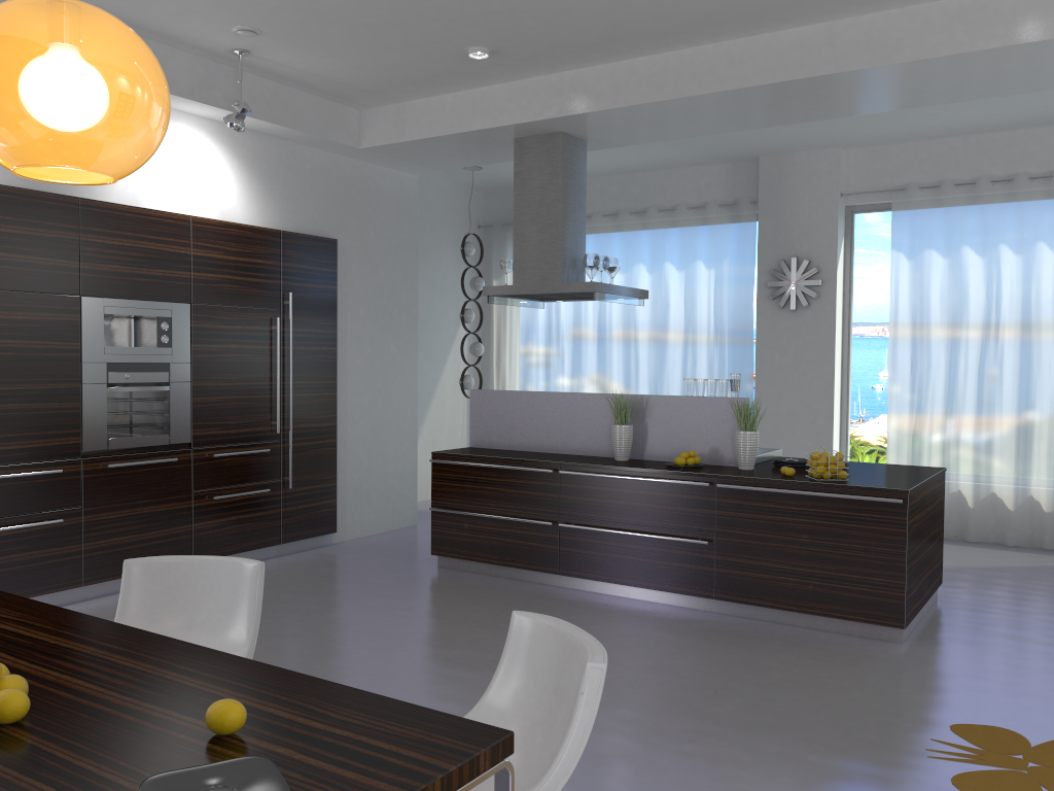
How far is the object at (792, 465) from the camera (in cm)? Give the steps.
Edges: (773, 465), (807, 465)
Actual size ≈ 22.1 cm
Size in pixels = 807 − 773 = 34 px
Focal length ≈ 910 px
Depth = focal length × actual size / size in pixels = 910 × 22.1 / 34 = 591.5 cm
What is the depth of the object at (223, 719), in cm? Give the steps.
Edges: (205, 716), (246, 716)
Actual size ≈ 8.3 cm
Size in pixels = 246 − 205 = 41 px
Depth = focal length × actual size / size in pixels = 910 × 8.3 / 41 = 184.2 cm
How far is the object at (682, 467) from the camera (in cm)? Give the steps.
Edges: (665, 466), (703, 468)
Actual size ≈ 24.5 cm
Size in pixels = √((703 − 665)² + (468 − 466)²) = 38 px
Depth = focal length × actual size / size in pixels = 910 × 24.5 / 38 = 586.7 cm
